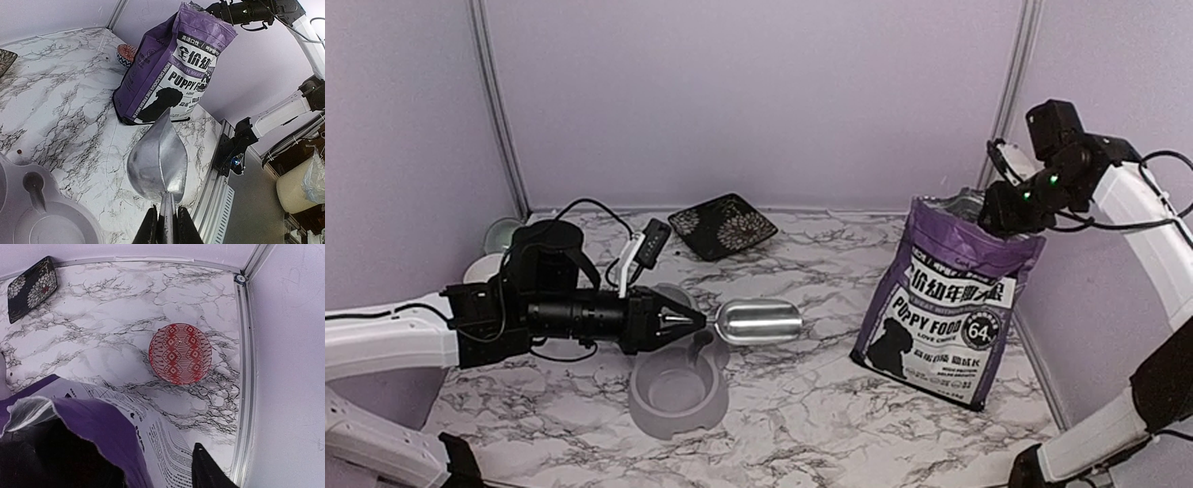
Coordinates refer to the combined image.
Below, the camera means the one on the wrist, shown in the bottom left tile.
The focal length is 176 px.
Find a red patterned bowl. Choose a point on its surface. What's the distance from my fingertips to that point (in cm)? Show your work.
Where the fingertips would meet: pixel (160, 453), depth ≈ 9.4 cm
Red patterned bowl: pixel (180, 353), depth ≈ 36.4 cm
Forward = object depth − fingertip depth = 36.4 − 9.4 = 27.0 cm
Right of the fingertips ≈ 4.5 cm
Down from the fingertips ≈ -7.5 cm
Total distance = √(forward² + right² + down²) = √(27.0² + 4.5² + (-7.5)²) = 28.4 cm
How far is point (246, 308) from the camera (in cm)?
41.6
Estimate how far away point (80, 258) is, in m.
0.451
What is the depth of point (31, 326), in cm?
39.9
